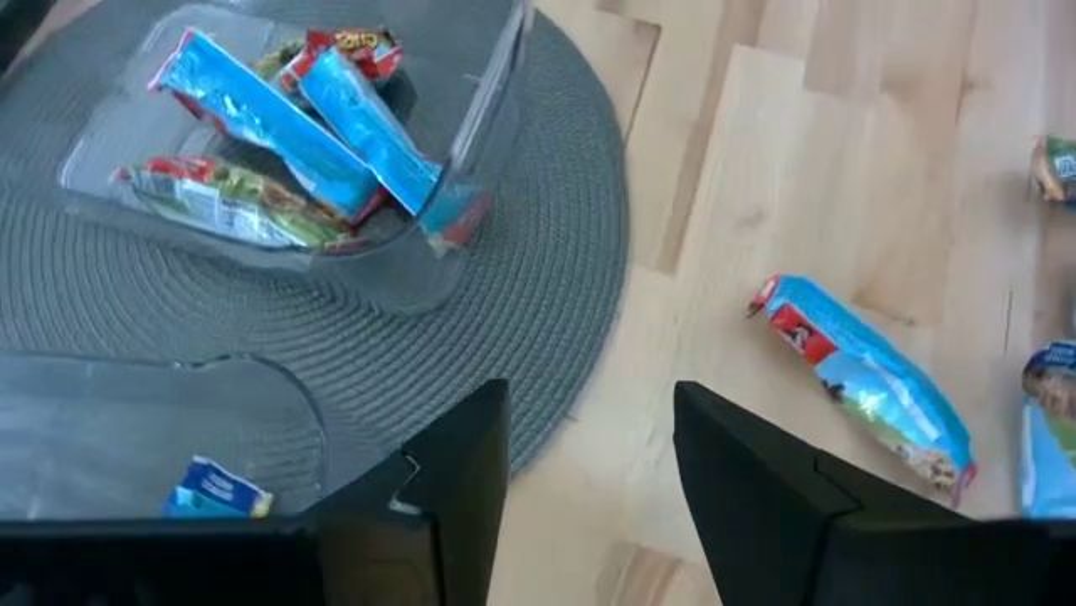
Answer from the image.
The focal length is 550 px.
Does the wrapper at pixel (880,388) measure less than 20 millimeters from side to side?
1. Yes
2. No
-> 2
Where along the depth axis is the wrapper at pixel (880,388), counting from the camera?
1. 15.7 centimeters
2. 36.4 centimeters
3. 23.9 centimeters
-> 3
